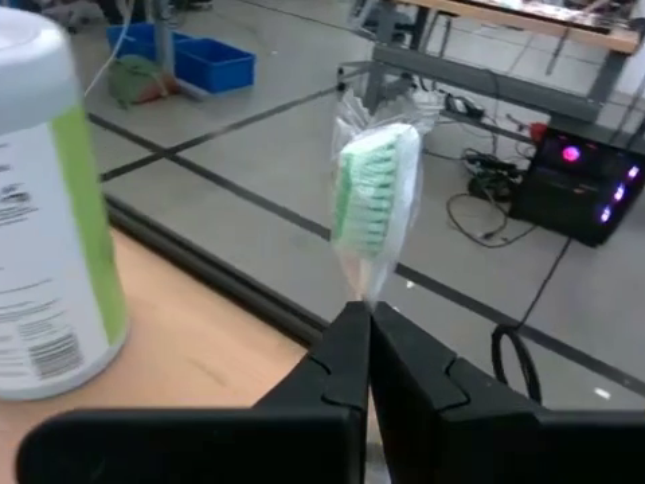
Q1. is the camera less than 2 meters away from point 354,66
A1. no

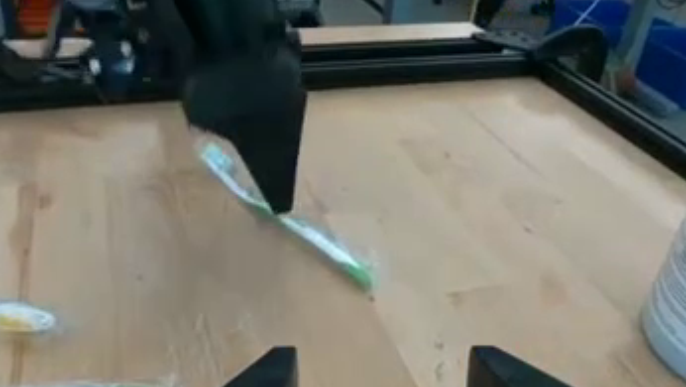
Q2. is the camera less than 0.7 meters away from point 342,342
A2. yes

